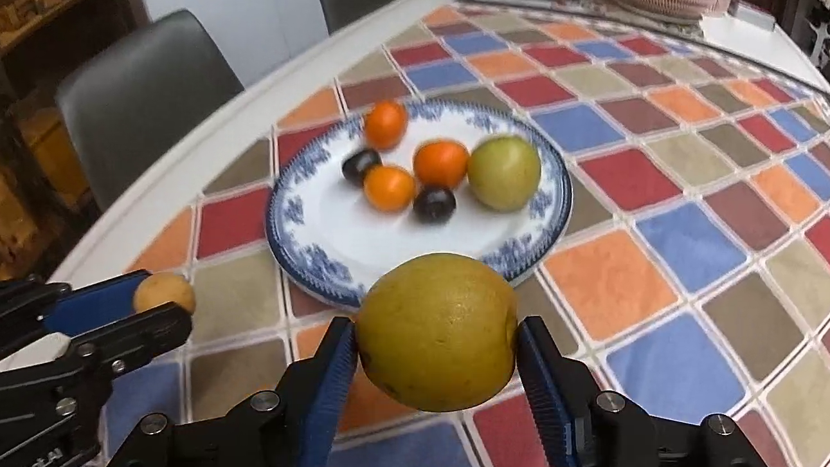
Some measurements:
Estimate the green fruit at (503, 172)'s real width, not how big it looks in the image. Use centimetres. No need to be exact.
5
What distance separates the blue-and-white plate from the camera, in centimetres? No need to be exact.
26
